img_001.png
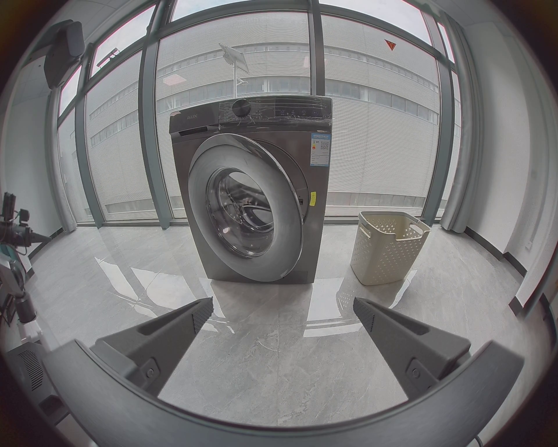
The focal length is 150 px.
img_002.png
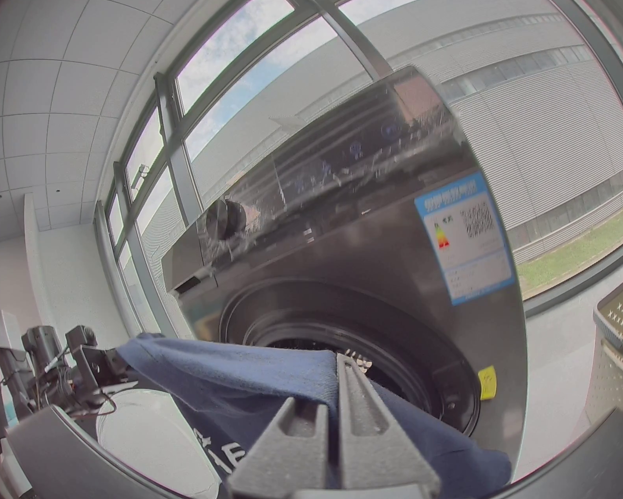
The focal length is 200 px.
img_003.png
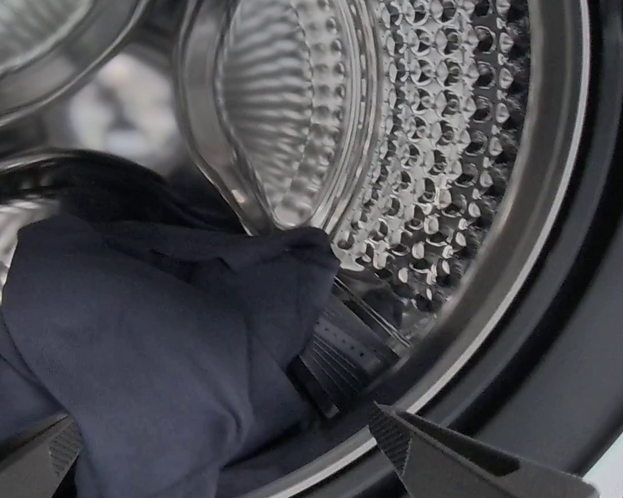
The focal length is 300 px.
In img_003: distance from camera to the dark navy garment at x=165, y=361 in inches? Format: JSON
{"value_in": 4.5}
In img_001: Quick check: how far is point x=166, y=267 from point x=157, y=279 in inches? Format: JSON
{"value_in": 4.8}
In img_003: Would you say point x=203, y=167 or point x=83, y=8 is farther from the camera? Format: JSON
{"value": "point x=203, y=167"}
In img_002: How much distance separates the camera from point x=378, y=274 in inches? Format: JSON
{"value_in": 7.8}
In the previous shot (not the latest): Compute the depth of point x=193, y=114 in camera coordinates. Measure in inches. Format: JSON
{"value_in": 49.6}
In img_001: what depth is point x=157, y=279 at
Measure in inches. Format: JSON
{"value_in": 29.5}
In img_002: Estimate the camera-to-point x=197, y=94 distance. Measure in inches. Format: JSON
{"value_in": 48.9}
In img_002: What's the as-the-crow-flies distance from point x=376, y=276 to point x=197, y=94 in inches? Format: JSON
{"value_in": 74.1}
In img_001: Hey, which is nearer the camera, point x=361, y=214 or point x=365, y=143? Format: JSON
{"value": "point x=361, y=214"}
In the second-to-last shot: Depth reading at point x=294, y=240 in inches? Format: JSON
{"value_in": 9.1}
